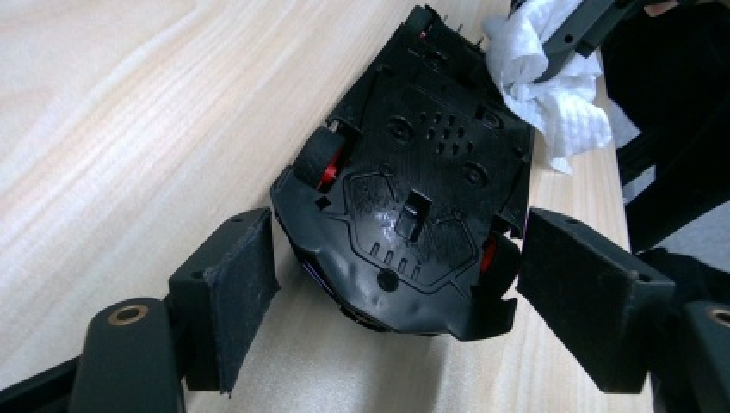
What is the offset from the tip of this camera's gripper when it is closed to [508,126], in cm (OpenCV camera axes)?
(4.1, -3.6, 1.8)

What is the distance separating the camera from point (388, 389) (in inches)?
4.25

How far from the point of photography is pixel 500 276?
0.092 m

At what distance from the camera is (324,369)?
0.105 metres

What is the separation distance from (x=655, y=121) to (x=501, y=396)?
4.546 feet

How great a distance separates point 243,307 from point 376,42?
16.3 centimetres

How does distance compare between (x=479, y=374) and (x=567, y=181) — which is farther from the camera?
(x=567, y=181)

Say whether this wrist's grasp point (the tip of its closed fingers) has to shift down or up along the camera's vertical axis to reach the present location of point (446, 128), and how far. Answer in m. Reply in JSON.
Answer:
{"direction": "up", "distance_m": 0.030}

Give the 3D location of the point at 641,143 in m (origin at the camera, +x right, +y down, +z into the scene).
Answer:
(0.873, -0.199, 1.171)

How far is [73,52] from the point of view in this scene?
13.1 cm

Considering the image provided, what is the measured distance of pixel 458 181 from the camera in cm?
9.9

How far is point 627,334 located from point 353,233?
0.055 m

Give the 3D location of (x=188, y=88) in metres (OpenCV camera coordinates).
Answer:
(-0.066, -0.044, 0.139)

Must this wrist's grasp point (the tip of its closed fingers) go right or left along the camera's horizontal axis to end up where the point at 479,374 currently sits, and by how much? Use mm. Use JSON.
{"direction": "right", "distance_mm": 27}

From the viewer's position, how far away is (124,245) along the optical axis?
0.105 meters

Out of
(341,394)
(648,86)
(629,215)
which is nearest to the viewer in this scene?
(341,394)

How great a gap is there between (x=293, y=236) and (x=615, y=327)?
6.4cm

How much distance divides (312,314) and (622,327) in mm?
78

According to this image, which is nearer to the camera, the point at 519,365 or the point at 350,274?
the point at 350,274

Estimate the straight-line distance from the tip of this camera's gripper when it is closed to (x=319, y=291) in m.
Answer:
0.031

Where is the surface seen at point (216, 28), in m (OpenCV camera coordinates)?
(-0.064, -0.077, 0.160)

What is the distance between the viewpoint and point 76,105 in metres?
0.121

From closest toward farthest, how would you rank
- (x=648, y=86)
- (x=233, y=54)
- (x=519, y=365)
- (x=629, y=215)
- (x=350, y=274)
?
(x=350, y=274), (x=519, y=365), (x=233, y=54), (x=629, y=215), (x=648, y=86)

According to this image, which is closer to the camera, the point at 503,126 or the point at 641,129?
the point at 503,126

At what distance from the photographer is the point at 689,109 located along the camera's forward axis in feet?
3.477

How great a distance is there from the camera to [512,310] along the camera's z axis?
9.0 centimetres

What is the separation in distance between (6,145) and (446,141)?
0.415 feet
